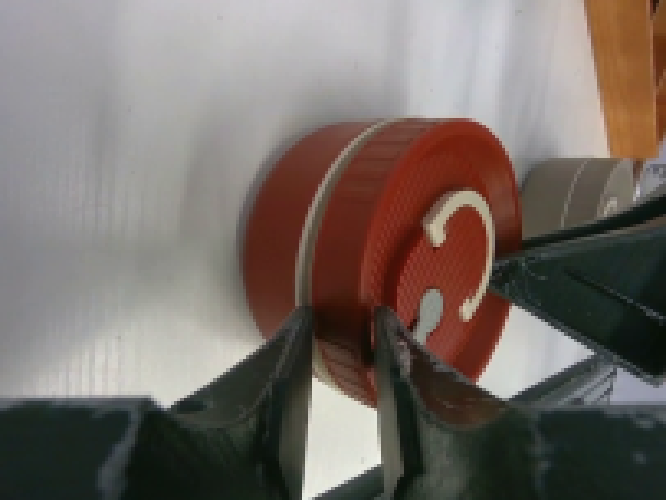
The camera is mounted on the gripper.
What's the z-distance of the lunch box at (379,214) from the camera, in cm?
13.4
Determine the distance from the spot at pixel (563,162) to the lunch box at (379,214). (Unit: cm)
28.1
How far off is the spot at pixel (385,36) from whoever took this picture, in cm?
21.7
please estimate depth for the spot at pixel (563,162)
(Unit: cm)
35.1
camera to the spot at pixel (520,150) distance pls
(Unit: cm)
34.6
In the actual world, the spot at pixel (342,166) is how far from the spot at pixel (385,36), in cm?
10.3
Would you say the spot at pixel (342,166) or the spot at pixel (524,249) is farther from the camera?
spot at pixel (524,249)
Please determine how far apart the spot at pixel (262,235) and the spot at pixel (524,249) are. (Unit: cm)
12.9
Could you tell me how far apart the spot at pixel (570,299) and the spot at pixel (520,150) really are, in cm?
19.0
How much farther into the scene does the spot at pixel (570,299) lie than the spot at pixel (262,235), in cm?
2.6
